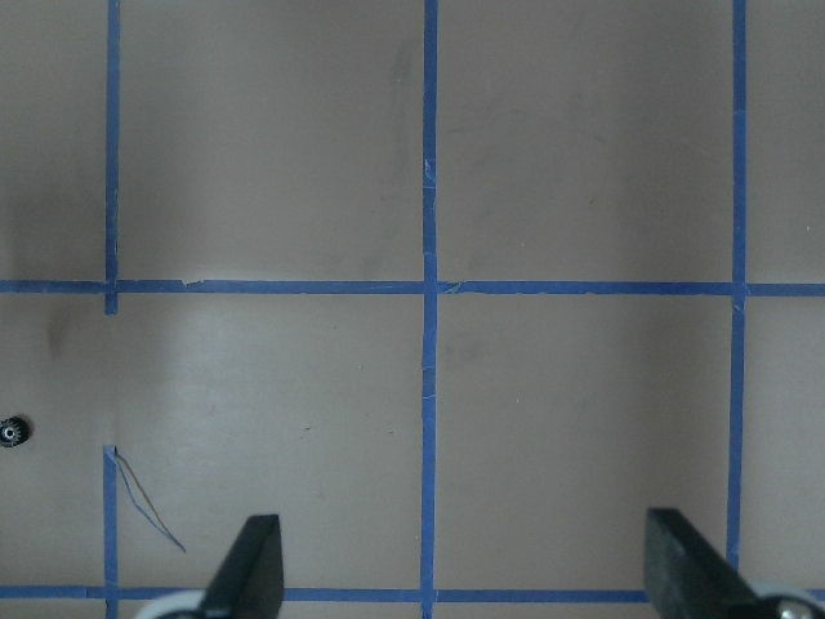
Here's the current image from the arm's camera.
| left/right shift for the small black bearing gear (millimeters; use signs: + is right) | -319 |
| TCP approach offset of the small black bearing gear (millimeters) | 290 |
